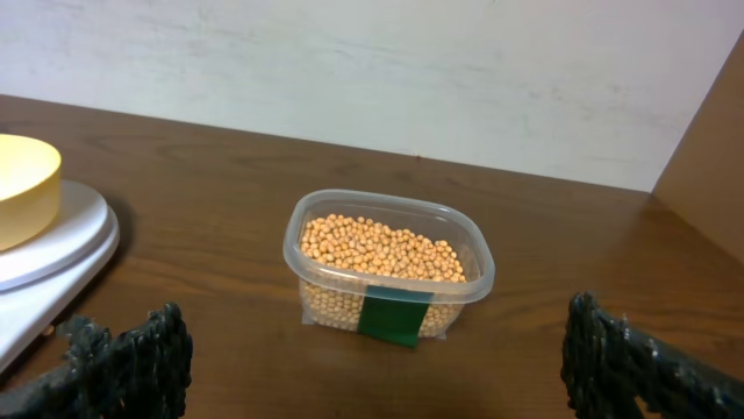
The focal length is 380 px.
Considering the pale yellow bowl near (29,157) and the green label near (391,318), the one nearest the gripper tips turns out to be the green label.
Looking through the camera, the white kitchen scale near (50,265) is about twenty-six centimetres away.
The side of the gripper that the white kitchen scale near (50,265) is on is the left.
